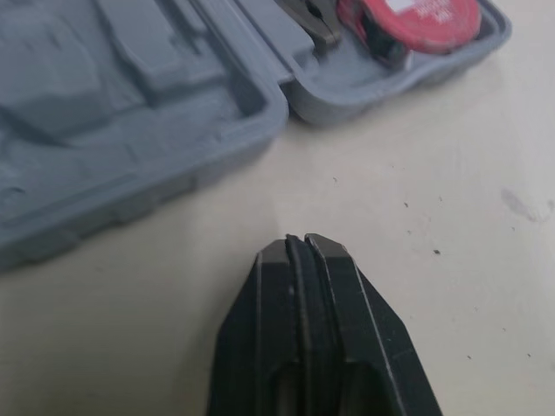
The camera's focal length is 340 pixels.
In the comparison between the spot at <0, 374> and the spot at <254, 192>, the closer to the camera is the spot at <0, 374>.
In this photo, of the spot at <39, 202> and the spot at <129, 55>, the one closer to the camera is the spot at <39, 202>.
From where the picture was taken, the spot at <77, 156> is about 4 inches away.
The estimated depth of the spot at <31, 87> from the camera is 4 inches.
The image puts the spot at <137, 159> at a depth of 4 inches.
